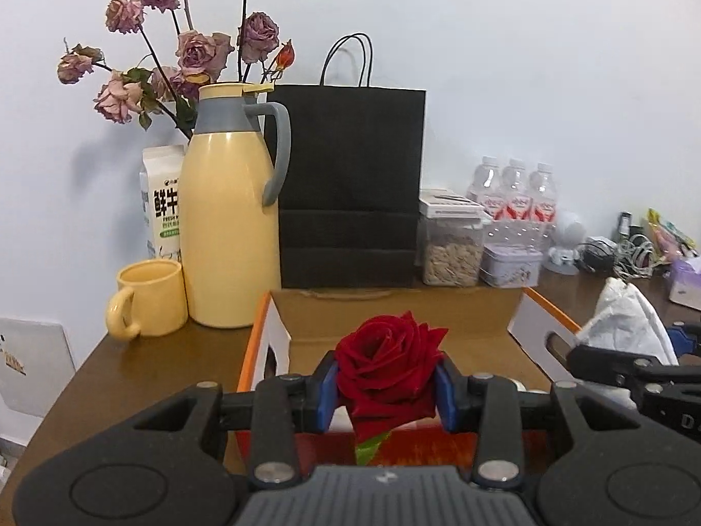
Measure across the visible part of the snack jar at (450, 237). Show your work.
Physical size ≈ 11.4 cm
Endpoints: (418, 237), (484, 238)
Apparent size = √((484 − 418)² + (238 − 237)²) = 66 px
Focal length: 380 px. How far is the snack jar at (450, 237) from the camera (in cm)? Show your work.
Depth = focal length × physical size / apparent size = 380 × 11.4 / 66 = 65.6 cm
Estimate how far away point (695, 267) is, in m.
0.621
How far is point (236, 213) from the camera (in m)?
0.436
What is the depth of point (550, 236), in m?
0.777
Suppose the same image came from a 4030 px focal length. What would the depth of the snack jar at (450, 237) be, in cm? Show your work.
Depth = focal length × physical size / apparent size = 4030 × 11.4 / 66 = 696.1 cm
